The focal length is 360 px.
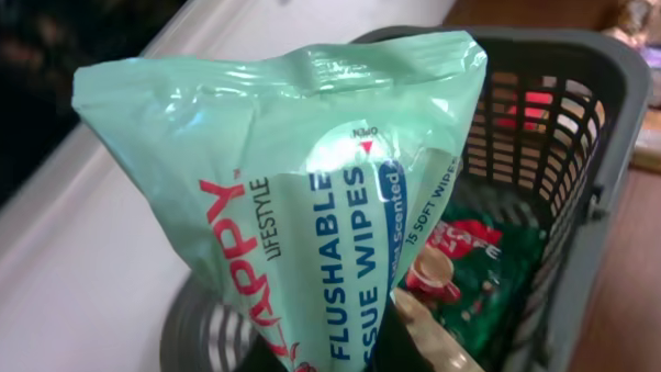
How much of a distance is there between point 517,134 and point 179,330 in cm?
41.6

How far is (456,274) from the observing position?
0.427 meters

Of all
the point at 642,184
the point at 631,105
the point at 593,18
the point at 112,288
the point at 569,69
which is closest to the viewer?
the point at 631,105

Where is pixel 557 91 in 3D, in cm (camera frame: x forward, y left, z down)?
(32.5, -21.2, -8.8)

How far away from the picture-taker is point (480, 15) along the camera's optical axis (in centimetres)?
76.7

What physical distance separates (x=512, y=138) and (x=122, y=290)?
48.3 centimetres

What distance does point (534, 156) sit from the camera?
1.417 ft

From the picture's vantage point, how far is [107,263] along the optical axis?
1.240ft

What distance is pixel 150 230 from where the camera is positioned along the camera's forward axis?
402mm

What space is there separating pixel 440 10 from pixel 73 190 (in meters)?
0.774

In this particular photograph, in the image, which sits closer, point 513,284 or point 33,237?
point 33,237

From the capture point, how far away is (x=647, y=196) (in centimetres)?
46.7

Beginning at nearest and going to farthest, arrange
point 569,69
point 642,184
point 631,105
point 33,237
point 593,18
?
point 631,105 → point 569,69 → point 33,237 → point 642,184 → point 593,18

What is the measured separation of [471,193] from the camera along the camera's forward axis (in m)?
0.537

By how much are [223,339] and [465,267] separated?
0.284 m

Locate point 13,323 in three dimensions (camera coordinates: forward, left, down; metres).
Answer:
(0.332, 0.291, 0.126)

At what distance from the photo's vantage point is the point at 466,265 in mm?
429

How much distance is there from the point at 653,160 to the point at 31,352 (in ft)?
2.506

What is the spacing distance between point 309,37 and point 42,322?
1.441ft

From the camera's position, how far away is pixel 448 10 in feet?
2.673

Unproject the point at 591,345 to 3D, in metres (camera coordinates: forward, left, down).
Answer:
(0.415, -0.313, 0.191)

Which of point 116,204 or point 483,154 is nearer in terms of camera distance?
point 116,204

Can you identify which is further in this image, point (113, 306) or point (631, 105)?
point (113, 306)
